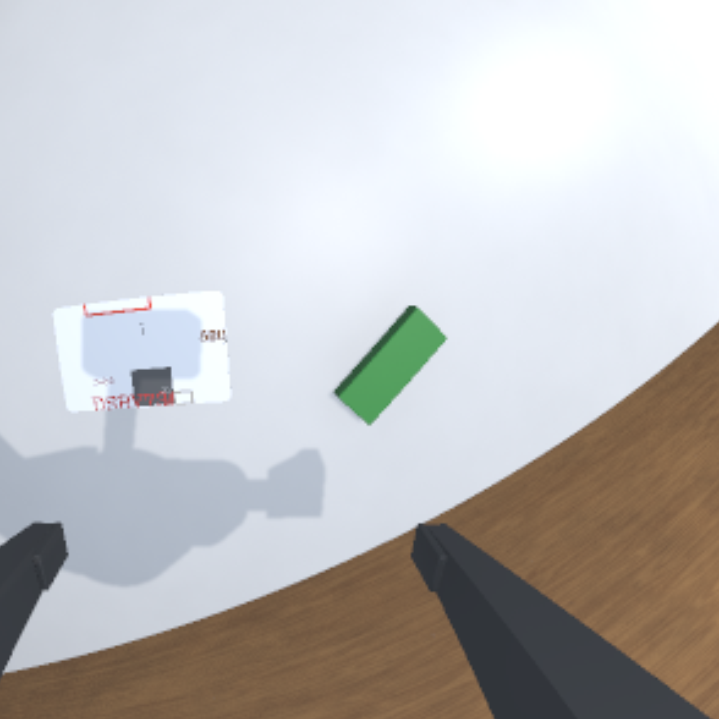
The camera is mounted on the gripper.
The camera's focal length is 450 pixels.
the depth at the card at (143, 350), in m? 0.195 meters
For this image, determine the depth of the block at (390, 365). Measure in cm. 21.5 centimeters
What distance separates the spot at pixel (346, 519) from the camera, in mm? 238 millimeters
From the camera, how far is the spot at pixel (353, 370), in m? 0.222 meters
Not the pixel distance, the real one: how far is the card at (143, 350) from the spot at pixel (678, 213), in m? 0.363 meters
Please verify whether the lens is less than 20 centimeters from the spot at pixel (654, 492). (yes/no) no
